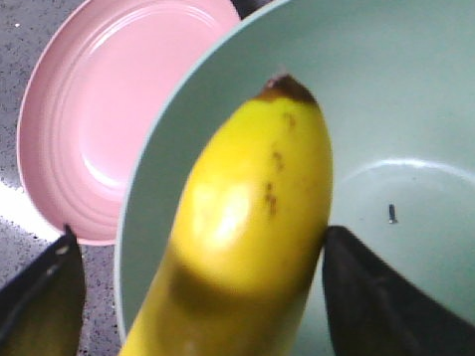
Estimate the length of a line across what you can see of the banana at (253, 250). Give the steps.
Real span ~ 3.2 cm
Edge pixels: (174, 219), (312, 274)
Apparent span = sqrt((312 - 174)**2 + (274 - 219)**2) = 149 px
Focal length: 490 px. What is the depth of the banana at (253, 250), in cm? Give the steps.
Depth = focal length * real span / apparent span = 490 * 3.2 / 149 = 10.5 cm
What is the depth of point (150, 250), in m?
0.220
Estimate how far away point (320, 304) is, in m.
0.236
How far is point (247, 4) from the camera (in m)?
0.328
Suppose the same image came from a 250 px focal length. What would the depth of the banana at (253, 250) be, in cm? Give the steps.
Depth = focal length * real span / apparent span = 250 * 3.2 / 149 = 5.4 cm
